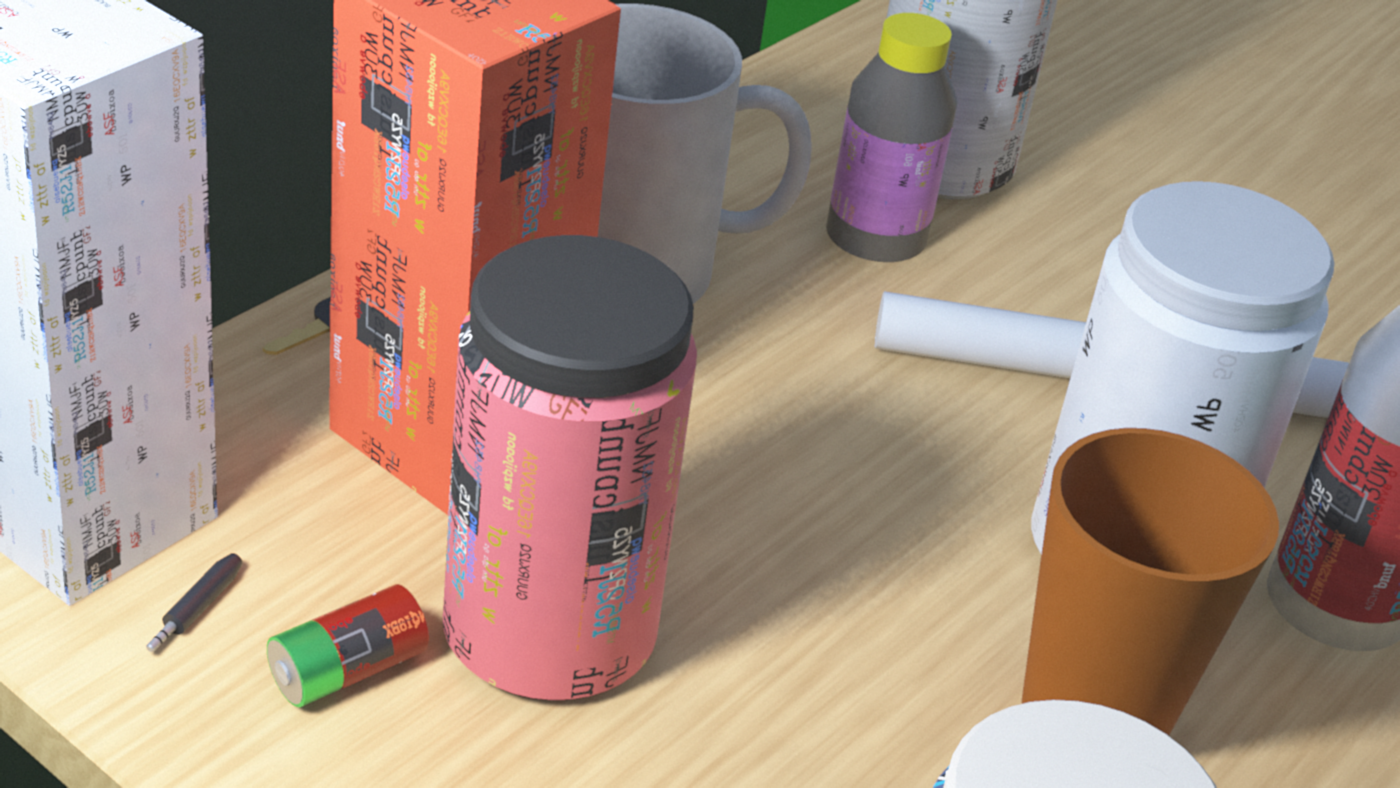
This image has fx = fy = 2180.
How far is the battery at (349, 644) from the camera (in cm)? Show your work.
Real size: about 5.5 cm
Endpoints: (273, 677), (422, 613)
Apparent size = sqrt((422 - 273)^2 + (677 - 613)^2) = 162 px
Distance = focal length * real size / apparent size = 2180 * 5.5 / 162 = 74.0 cm
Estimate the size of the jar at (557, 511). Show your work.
Real size: about 16.2 cm
Endpoints: (534, 697), (592, 236)
Apparent size = sqrt((592 - 534)^2 + (697 - 236)^2) = 465 px
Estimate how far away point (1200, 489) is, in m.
0.757
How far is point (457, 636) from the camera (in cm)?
76.1
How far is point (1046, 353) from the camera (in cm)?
92.9
